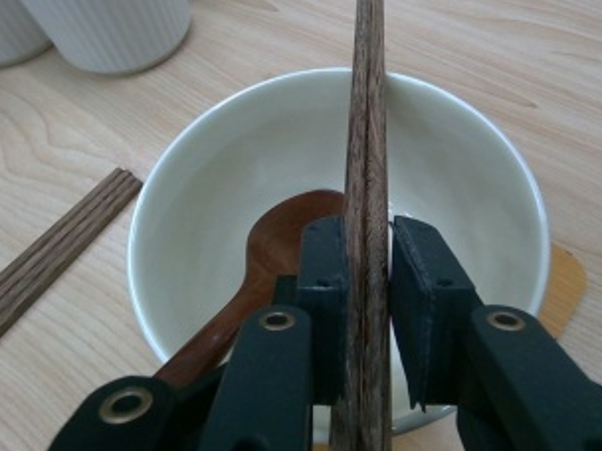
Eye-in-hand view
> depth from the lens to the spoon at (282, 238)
I'd estimate 15.6 cm.
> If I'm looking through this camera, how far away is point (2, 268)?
21.3 cm, roughly.
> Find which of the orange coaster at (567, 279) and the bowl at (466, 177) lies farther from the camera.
That's the orange coaster.
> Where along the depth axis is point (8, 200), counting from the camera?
Roughly 23.3 cm from the viewpoint.
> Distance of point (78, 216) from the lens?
Roughly 21.7 cm from the viewpoint.
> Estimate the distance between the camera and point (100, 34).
About 24.4 cm.
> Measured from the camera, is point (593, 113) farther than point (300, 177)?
Yes
